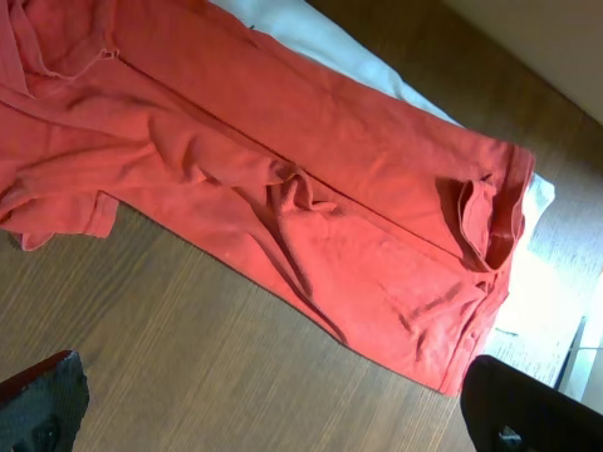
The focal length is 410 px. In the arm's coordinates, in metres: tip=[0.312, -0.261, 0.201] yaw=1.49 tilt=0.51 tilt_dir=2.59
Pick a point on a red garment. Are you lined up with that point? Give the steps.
Red garment: at (86, 104)
Spot straight below the gripper: (203, 276)
Gap right in the image: about -0.081 m
Gap up in the image: about 0.119 m
Image right, in the arm's axes = (cos(yaw), sin(yaw)) = (cos(1.49), sin(1.49)) = (0.081, 0.997)
Image up, in the arm's axes = (-sin(yaw), cos(yaw)) = (-0.997, 0.081)
Move = gap right * image right + gap up * image up = -0.081 * (0.081, 0.997) + 0.119 * (-0.997, 0.081) = (-0.125, -0.071) m
Goal = tip + move = (0.312, -0.261) + (-0.125, -0.071) = (0.187, -0.332) m
Length of the move = sqrt((-0.125)^2 + (-0.071)^2) = 0.144 m
Lined up (within 0.02 m)? 0.144 >= 0.02, so no
